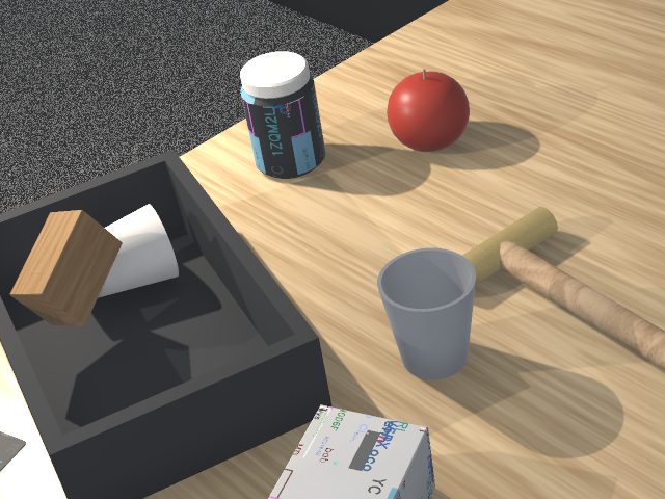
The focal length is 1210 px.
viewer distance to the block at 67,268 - 93.5 centimeters
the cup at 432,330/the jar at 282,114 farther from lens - The jar
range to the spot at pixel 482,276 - 98.2 centimeters
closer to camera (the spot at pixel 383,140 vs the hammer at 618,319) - The hammer at 618,319
